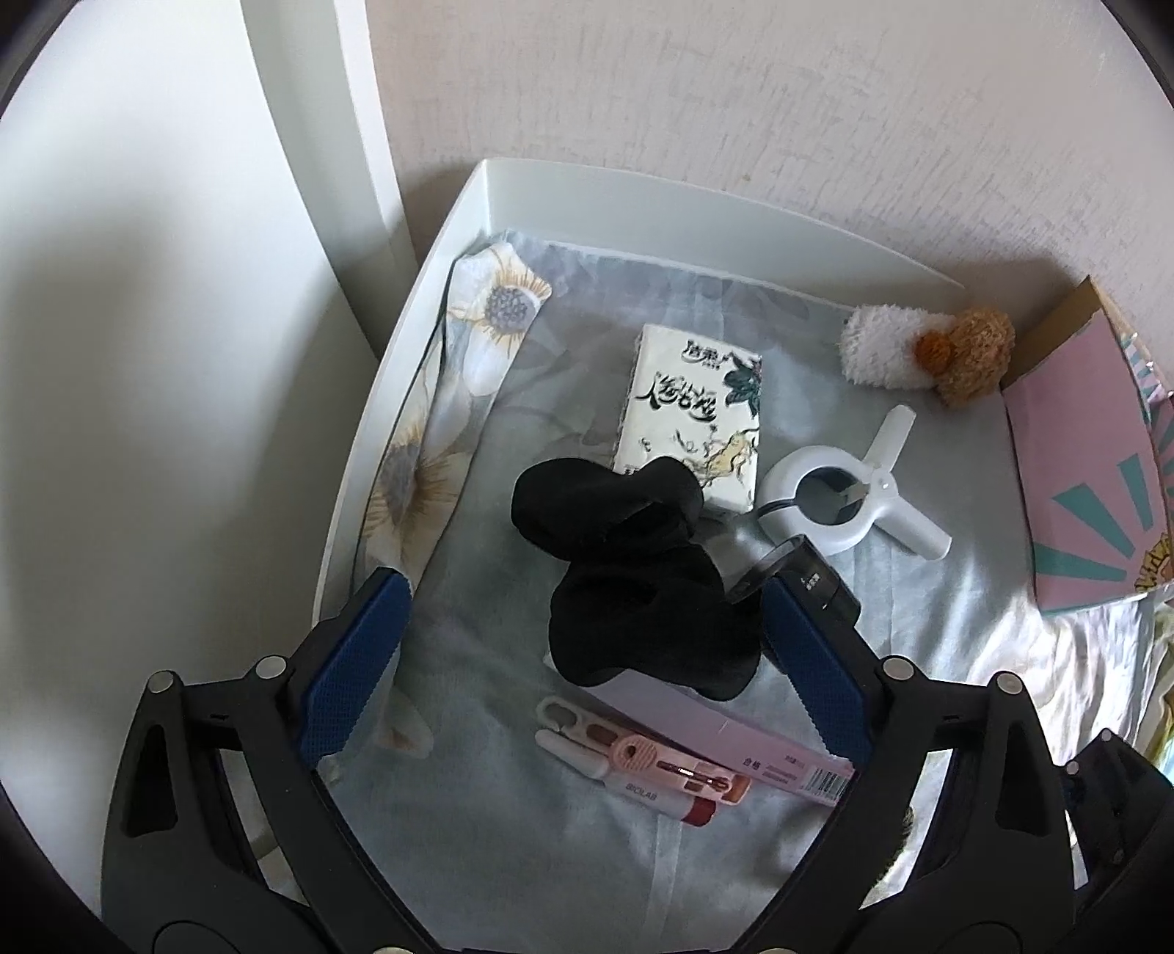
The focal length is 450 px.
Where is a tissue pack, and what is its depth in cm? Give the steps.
Location: (689, 417)
Edges: (626, 404), (759, 435)
Size in the image = √((759 − 626)² + (435 − 404)²) = 137 px
Actual size ≈ 4.5 cm
Depth = focal length × actual size ÷ size in the image = 450 × 4.5 ÷ 137 = 14.8 cm
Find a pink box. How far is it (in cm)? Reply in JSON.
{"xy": [741, 740], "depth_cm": 10.1}
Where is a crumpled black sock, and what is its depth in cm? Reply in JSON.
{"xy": [631, 580], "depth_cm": 10.4}
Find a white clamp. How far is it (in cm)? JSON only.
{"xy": [852, 492], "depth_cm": 13.8}
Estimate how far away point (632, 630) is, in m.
0.096
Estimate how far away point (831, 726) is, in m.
0.067
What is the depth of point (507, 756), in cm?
10.1
